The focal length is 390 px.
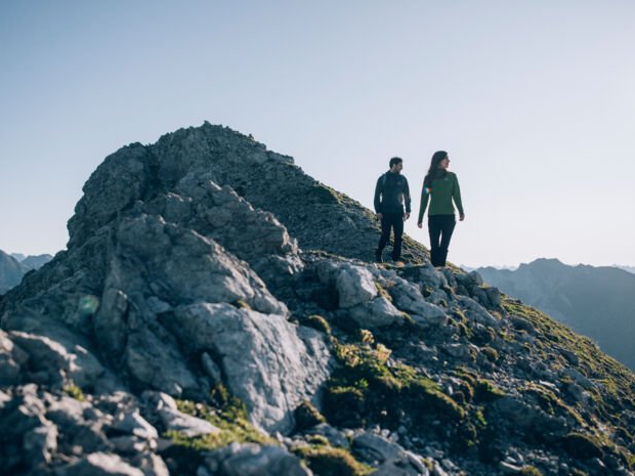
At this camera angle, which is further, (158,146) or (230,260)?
(158,146)

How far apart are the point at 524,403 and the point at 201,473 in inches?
423

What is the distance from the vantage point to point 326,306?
1523cm

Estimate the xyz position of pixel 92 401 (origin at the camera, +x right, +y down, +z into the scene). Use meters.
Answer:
(-4.47, 3.26, 7.92)

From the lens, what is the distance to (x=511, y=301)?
104ft

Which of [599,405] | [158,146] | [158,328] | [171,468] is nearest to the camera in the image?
[171,468]

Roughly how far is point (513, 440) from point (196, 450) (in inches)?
376

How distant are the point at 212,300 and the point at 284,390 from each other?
3.44 m

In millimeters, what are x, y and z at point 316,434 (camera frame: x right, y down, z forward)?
(-7, 4740, 9478)

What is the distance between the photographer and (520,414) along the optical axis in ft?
41.1

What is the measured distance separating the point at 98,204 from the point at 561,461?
3939cm

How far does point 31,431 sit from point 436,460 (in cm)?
892

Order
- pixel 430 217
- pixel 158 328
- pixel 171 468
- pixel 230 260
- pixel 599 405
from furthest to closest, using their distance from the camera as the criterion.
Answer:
pixel 430 217, pixel 599 405, pixel 230 260, pixel 158 328, pixel 171 468

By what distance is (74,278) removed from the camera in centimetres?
1829

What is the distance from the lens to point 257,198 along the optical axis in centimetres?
4010

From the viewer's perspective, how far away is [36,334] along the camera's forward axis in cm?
908

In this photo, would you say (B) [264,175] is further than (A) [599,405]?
Yes

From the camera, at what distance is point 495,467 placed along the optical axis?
1051 cm

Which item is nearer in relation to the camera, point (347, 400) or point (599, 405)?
point (347, 400)

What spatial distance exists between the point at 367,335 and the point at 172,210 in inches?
437

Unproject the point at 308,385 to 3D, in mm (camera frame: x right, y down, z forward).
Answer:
(-239, 4159, 11092)

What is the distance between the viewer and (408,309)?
1641cm

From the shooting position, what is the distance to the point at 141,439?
23.3 ft
